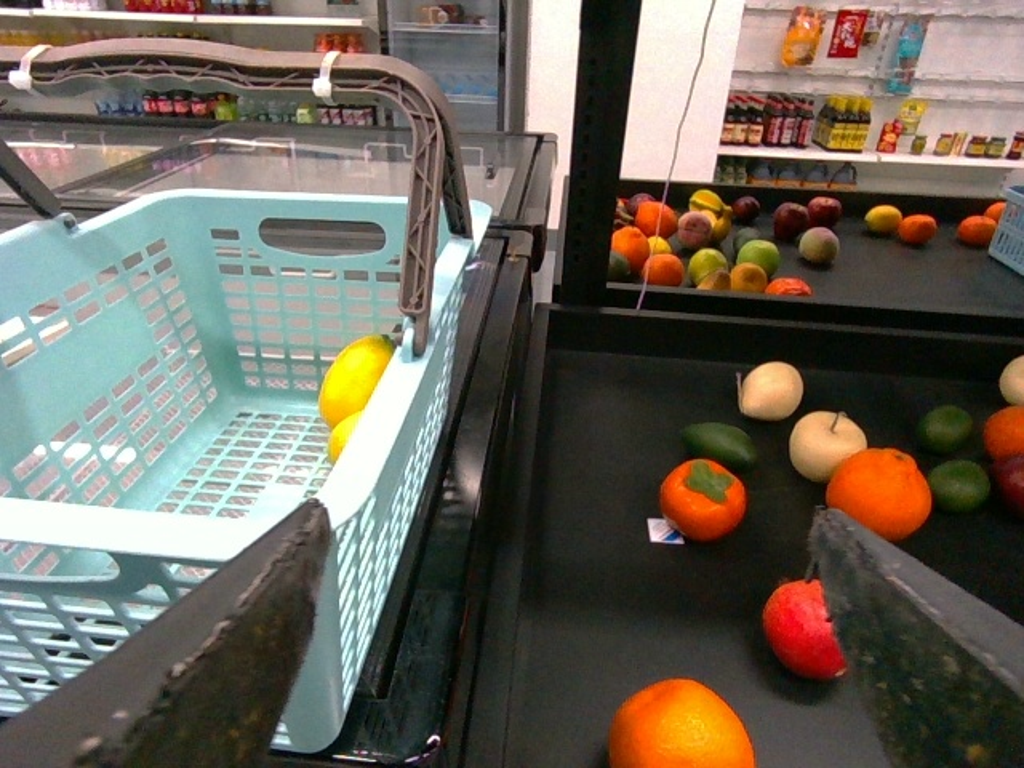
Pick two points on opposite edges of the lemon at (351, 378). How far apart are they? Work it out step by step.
Real span ≈ 8.1 cm
Opposite edges: (327, 422), (376, 334)
Span in pixels = √((376 − 327)² + (422 − 334)²) = 101 px
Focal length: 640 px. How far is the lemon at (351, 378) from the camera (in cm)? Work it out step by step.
Depth = focal length × real span / span in pixels = 640 × 8.1 / 101 = 51.3 cm
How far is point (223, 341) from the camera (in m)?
0.557
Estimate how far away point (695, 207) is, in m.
1.625
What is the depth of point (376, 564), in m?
0.331
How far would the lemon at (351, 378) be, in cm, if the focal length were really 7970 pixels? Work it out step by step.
Depth = focal length × real span / span in pixels = 7970 × 8.1 / 101 = 639.2 cm
